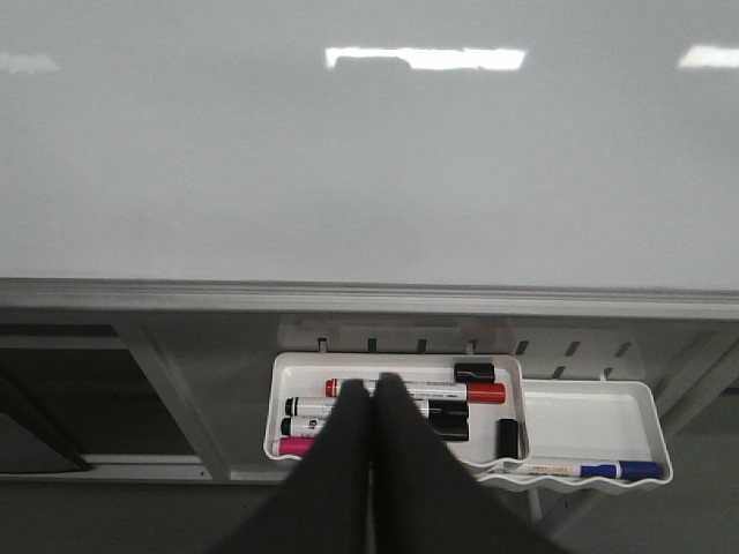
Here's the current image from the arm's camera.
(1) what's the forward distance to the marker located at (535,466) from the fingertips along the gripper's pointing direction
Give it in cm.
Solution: That'd be 24.7 cm.
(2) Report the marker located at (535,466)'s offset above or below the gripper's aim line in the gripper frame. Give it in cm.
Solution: Move 22.2 cm down.
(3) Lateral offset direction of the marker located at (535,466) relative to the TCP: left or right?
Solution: Pretty sure it's right.
